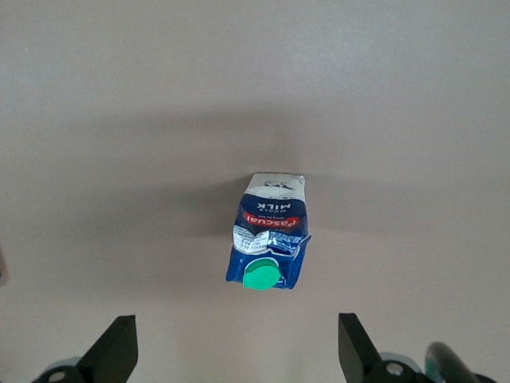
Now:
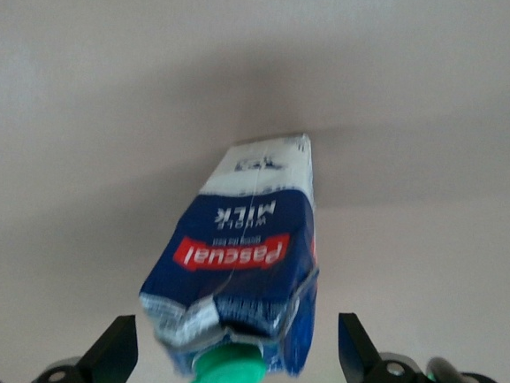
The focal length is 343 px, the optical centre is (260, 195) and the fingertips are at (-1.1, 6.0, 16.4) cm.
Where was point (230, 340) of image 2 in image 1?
[271, 253]
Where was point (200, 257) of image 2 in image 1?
[253, 220]
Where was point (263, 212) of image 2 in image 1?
[284, 207]
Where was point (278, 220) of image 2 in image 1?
[293, 211]
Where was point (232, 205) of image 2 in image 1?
[265, 202]
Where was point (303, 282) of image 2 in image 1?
[304, 238]
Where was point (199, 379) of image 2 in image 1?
[251, 272]
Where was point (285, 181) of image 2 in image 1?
[294, 195]
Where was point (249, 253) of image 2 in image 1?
[278, 222]
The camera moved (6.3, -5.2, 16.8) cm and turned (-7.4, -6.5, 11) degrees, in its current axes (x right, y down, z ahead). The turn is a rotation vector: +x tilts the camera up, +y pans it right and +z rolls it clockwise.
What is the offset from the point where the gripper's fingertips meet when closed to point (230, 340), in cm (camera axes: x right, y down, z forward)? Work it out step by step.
Same point in image 1: (271, 253)
Lens distortion: small
With the camera's turn undone = (271, 253) rotated by (7.4, 6.5, -11) degrees = (316, 202)
Parallax in y = 202 − 340 = -138 px
Pixels from centre = 202 − 195 = 7 px
Depth = (focal length × move down − pixels from centre × move ahead) ÷ parallax = (343 × (-5.2) − 7 × 16.8) ÷ (-138) = (-1783.6 − 117.6) ÷ (-138) = -1901.2 ÷ (-138) = 13.8 cm
Right of the camera = (x − centre x) × depth ÷ focal length = (230 − 260) × 13.8 ÷ 343 = -1.2 cm
Down from the camera = (y − centre y) × depth ÷ focal length = (340 − 195) × 13.8 ÷ 343 = 5.8 cm
From the fingertips = (right, down, depth) − fingertips = (-1.2, 5.8, 13.8) − (-1.1, 6.0, 16.4) = (-0.1, -0.2, -2.6) cm
Between the fingers? maybe
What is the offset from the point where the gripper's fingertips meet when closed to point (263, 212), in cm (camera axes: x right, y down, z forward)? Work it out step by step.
Same point in image 1: (284, 207)
Lens distortion: small
With the camera's turn undone = (284, 207) rotated by (7.4, 6.5, -11) degrees = (321, 154)
Parallax in x = 321 − 263 = 58 px
Pixels from centre = 321 − 260 = 61 px
Depth = (focal length × move right − pixels from centre × move ahead) ÷ parallax = (343 × 6.3 − 61 × 16.8) ÷ 58 = (2160.9 − 1024.8) ÷ 58 = 1136.1 ÷ 58 = 19.6 cm
Right of the camera = (x − centre x) × depth ÷ focal length = (263 − 260) × 19.6 ÷ 343 = 0.2 cm
Down from the camera = (y − centre y) × depth ÷ focal length = (212 − 195) × 19.6 ÷ 343 = 1.0 cm
From the fingertips = (right, down, depth) − fingertips = (0.2, 1.0, 19.6) − (-1.1, 6.0, 16.4) = (1.3, -5.0, 3.2) cm
Between the fingers? no
